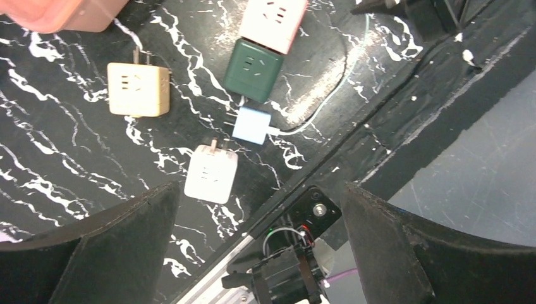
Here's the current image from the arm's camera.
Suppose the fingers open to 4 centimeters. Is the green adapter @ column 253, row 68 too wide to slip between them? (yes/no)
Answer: Yes
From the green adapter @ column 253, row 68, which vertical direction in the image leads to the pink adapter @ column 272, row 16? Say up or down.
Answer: Up
